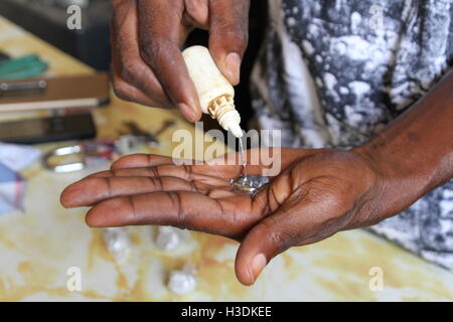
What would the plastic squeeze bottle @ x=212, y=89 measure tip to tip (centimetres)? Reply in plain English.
From one end to the other, the plastic squeeze bottle @ x=212, y=89 is roughly 6.0 centimetres.
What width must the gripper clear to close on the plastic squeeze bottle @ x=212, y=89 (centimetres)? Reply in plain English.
A gripper closing on the plastic squeeze bottle @ x=212, y=89 needs an opening of about 2.0 centimetres.
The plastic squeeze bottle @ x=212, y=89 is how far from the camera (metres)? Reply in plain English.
Looking through the camera, the plastic squeeze bottle @ x=212, y=89 is about 0.536 metres away.
